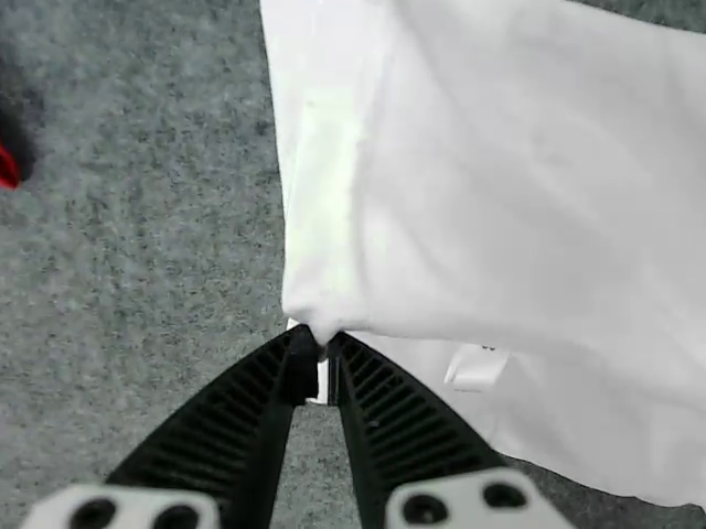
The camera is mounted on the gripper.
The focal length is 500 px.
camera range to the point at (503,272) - 0.145 meters
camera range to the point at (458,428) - 0.093 meters
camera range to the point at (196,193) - 0.157 meters
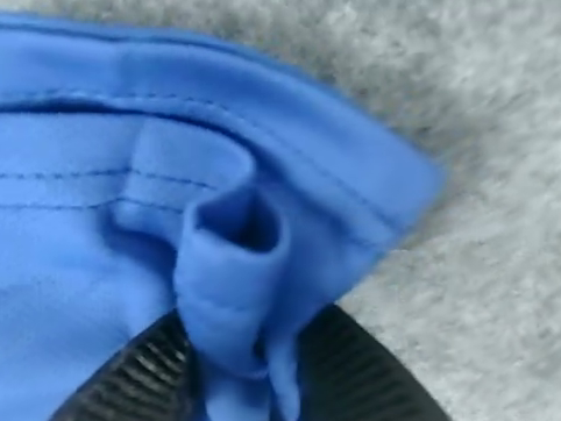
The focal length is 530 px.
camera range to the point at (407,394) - 0.092 meters
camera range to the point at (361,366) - 0.100 meters
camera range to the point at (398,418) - 0.087 meters
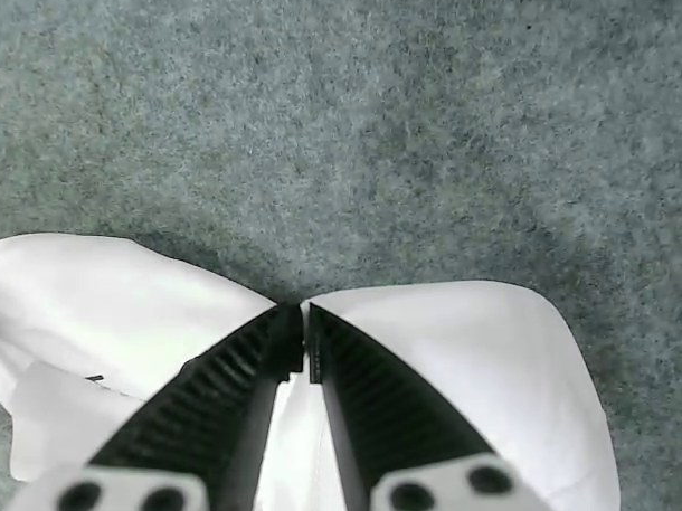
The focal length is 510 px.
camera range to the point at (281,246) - 0.206 meters
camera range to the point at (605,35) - 0.168 meters
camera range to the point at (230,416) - 0.094 meters
